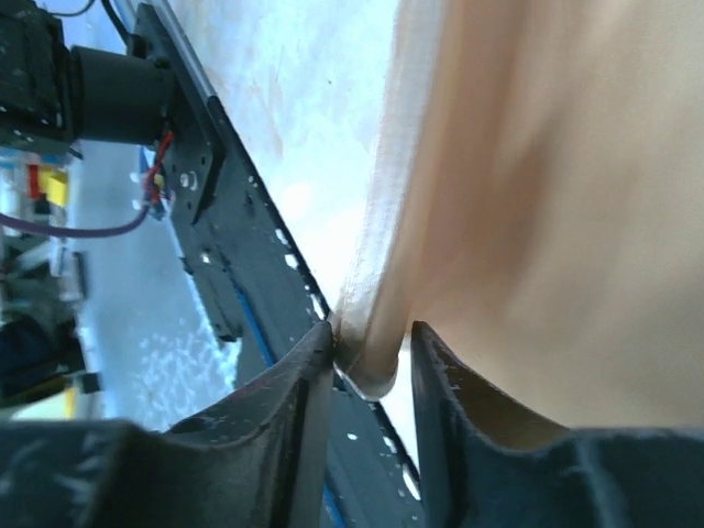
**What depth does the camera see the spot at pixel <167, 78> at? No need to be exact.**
I'd estimate 350 millimeters.

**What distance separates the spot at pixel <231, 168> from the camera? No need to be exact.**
That's 309 millimeters.

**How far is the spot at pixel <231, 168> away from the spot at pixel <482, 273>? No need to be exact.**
202 millimeters or so.

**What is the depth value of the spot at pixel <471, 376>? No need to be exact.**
Close to 98 millimeters.

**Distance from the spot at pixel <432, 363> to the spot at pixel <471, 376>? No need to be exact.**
roughly 13 millimeters

